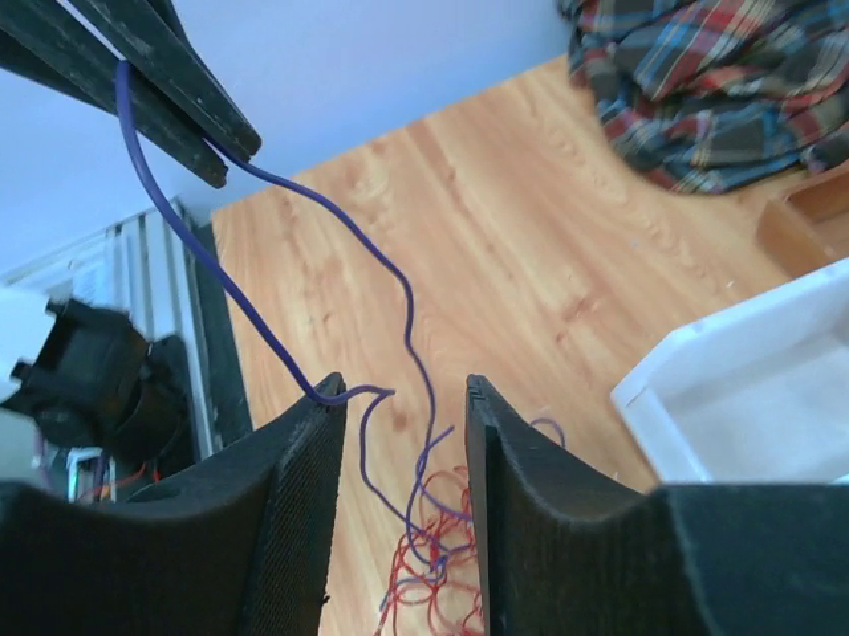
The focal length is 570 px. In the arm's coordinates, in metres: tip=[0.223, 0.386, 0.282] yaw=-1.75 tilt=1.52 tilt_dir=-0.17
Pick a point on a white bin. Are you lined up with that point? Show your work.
White bin: pixel (823, 376)
Spot straight below the gripper: (505, 597)
Error right in the image ≈ 0.229 m
Error up in the image ≈ 0.127 m
Image right, in the arm's axes = (cos(yaw), sin(yaw)) = (cos(-1.75), sin(-1.75)) = (-0.178, -0.984)
Image up, in the arm's axes = (-sin(yaw), cos(yaw)) = (0.984, -0.178)
Move = error right · image right + error up · image up = 0.229 · (-0.178, -0.984) + 0.127 · (0.984, -0.178) = (0.084, -0.248) m
Goal = tip + move = (0.223, 0.386) + (0.084, -0.248) = (0.307, 0.138) m
Distance to move = √(0.084² + (-0.248)²) = 0.262 m
Lined up (within 0.02 m)? 0.262 ≥ 0.02, so no
